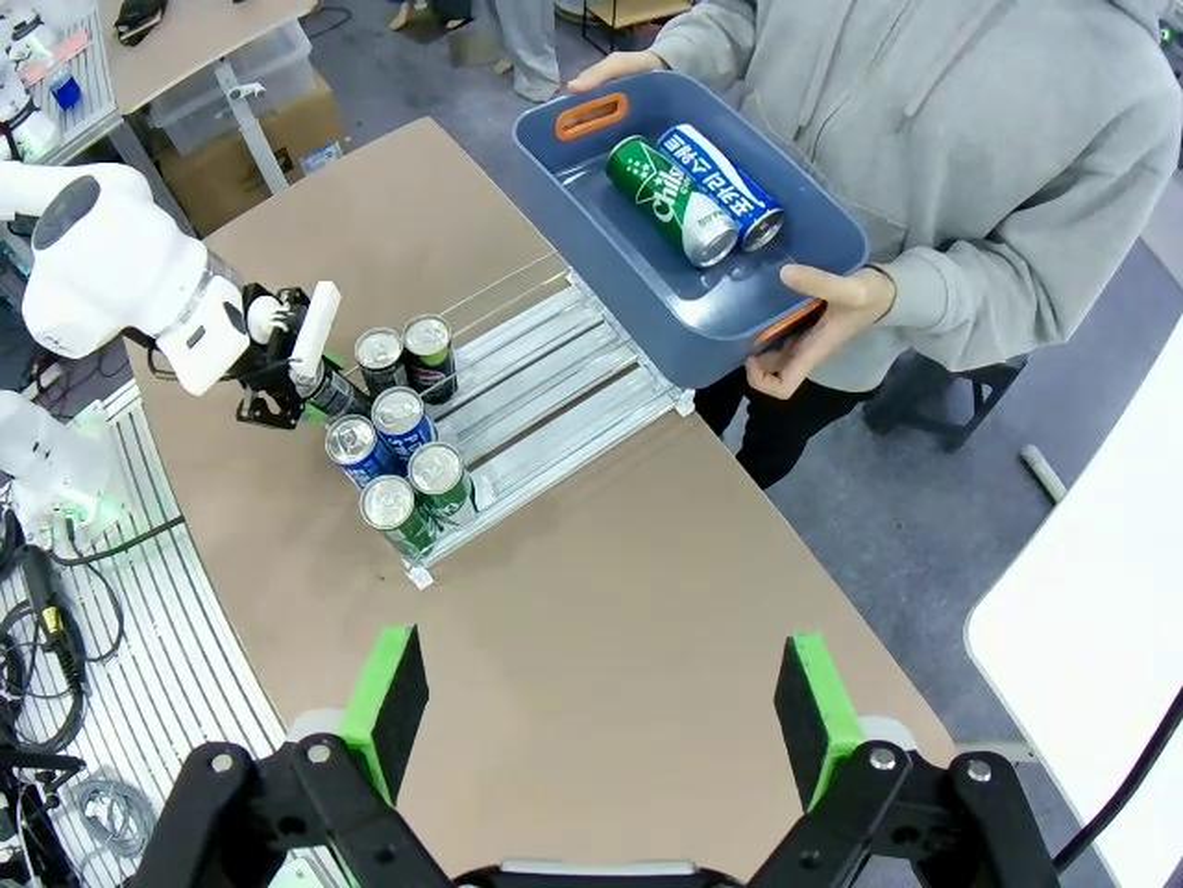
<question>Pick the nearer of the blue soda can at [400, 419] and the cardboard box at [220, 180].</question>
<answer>Measured from the camera, the closer of the blue soda can at [400, 419] and the cardboard box at [220, 180] is the blue soda can.</answer>
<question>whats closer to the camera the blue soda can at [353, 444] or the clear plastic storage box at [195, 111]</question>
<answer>Out of the blue soda can at [353, 444] and the clear plastic storage box at [195, 111], closest to the camera is the blue soda can.</answer>
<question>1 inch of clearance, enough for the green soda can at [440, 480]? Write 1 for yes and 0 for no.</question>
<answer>0</answer>
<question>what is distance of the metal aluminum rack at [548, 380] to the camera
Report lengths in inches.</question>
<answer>The camera sees the metal aluminum rack at [548, 380] at a depth of 31.1 inches.</answer>
